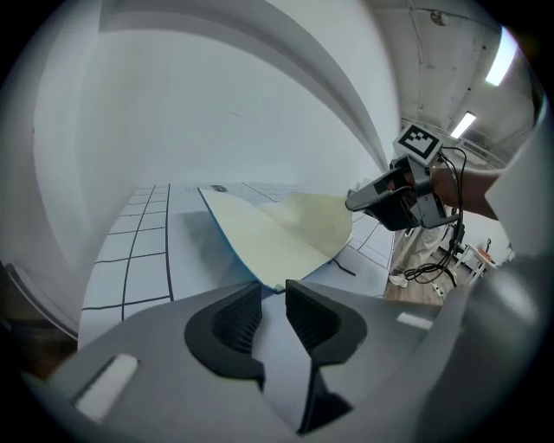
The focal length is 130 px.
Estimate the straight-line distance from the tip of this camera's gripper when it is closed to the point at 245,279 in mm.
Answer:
55

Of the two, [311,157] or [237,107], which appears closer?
[237,107]

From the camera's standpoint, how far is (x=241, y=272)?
0.477 ft

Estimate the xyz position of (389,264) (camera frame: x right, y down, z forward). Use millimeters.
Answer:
(230, 93, 207)

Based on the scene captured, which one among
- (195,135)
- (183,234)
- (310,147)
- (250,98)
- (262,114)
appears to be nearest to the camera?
(183,234)

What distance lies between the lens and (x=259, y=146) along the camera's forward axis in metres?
0.553

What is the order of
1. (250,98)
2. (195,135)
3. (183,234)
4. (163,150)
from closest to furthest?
(183,234) < (163,150) < (195,135) < (250,98)

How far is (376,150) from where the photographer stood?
1.676 meters

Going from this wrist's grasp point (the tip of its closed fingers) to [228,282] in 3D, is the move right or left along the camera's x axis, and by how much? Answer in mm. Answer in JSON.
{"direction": "left", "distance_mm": 58}

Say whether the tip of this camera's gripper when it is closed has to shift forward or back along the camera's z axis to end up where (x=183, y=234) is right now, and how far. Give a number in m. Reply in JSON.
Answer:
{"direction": "forward", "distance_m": 0.071}

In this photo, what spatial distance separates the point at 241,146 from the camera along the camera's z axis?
50.3 cm

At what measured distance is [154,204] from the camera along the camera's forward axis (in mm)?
241

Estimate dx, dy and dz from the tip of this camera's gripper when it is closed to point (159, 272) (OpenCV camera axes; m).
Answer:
(-0.137, 0.007, 0.002)

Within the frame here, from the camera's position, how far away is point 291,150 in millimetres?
679

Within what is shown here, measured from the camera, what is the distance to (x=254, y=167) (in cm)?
58.9

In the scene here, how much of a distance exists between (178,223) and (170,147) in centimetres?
33.6

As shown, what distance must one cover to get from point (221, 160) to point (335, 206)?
1.505 ft

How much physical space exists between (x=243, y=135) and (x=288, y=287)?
57.6cm

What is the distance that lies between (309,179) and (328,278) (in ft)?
2.767

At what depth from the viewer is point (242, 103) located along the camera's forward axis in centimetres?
40.9

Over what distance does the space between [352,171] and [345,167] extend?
10.00 inches

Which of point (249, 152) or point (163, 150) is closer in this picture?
point (163, 150)

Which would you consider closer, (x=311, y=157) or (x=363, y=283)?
(x=363, y=283)

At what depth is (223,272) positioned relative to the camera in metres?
0.138

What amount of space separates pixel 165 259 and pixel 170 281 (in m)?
0.038

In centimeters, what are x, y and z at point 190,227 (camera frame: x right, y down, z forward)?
(-14.4, 1.5, 20.1)

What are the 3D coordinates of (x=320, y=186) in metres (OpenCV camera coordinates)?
(0.379, -0.269, 1.039)
